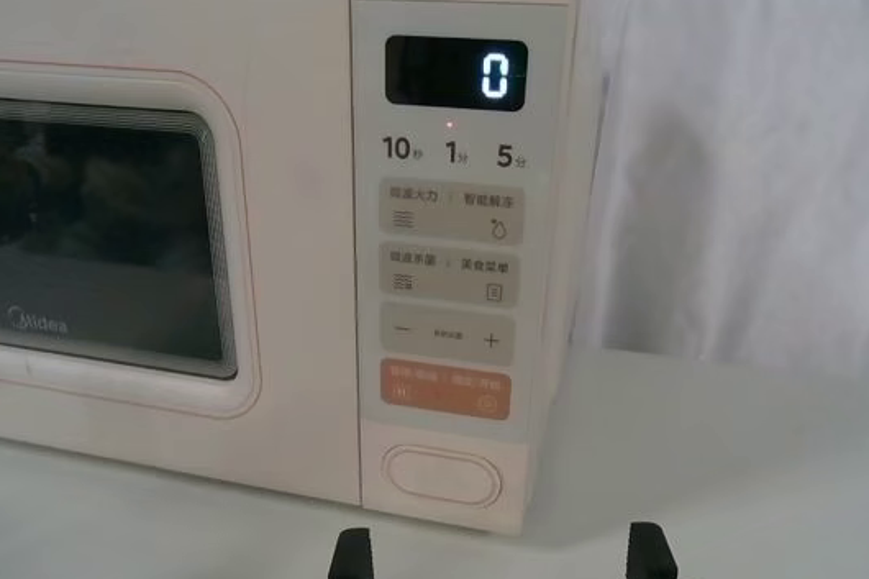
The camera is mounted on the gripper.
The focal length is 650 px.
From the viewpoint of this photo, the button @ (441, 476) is 30.4 cm away.
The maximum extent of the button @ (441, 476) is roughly 5.7 cm.
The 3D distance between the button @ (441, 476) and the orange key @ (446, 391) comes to 4.6 cm.
